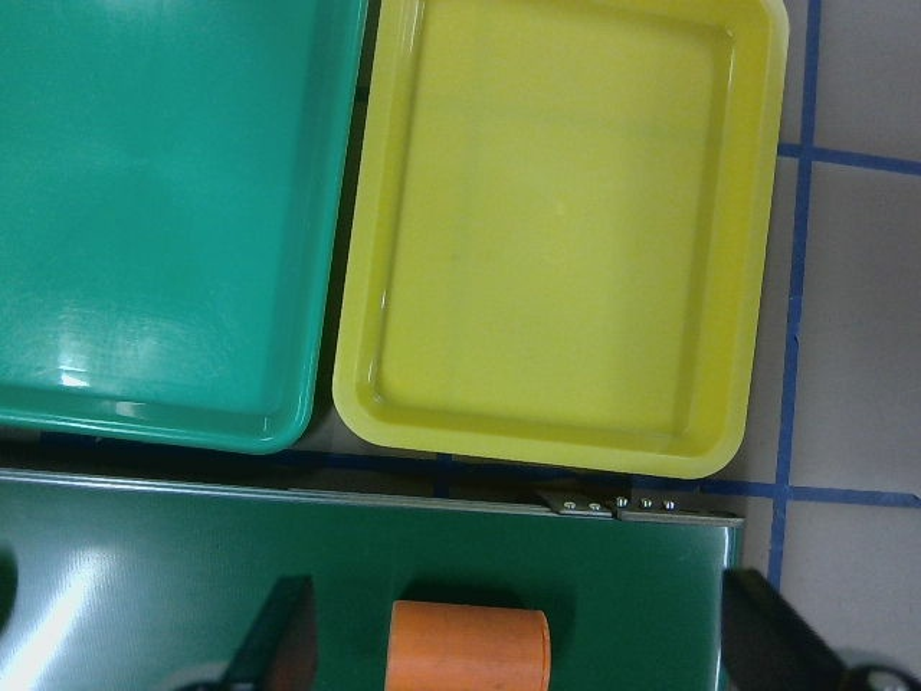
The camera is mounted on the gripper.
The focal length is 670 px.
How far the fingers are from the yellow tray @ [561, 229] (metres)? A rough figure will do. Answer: 0.32 m.
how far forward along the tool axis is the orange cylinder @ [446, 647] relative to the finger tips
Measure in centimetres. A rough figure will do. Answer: 17 cm.
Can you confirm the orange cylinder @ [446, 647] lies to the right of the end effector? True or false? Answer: False.
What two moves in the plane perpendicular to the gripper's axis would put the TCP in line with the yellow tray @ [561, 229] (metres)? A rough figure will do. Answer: Right by 0.05 m, then up by 0.10 m.
